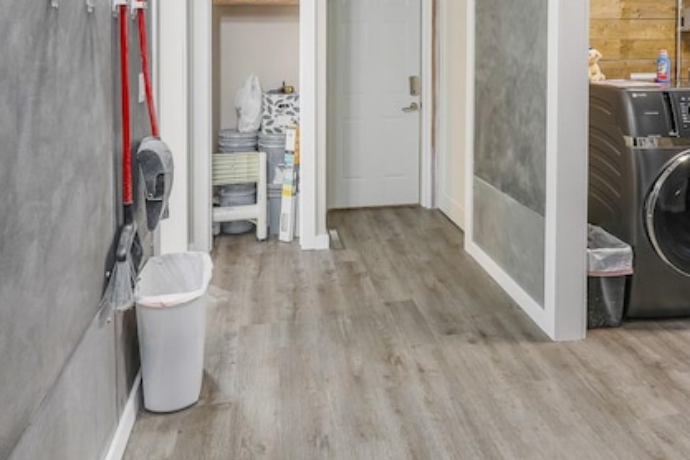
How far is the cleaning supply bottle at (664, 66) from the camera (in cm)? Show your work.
Opposite edges: (663, 49), (662, 83)
True size ≈ 20.9 cm
Size in pixels = √((663 − 662)² + (83 − 49)²) = 34 px
Focal length ≈ 750 px
Depth = focal length × true size / size in pixels = 750 × 20.9 / 34 = 461.0 cm
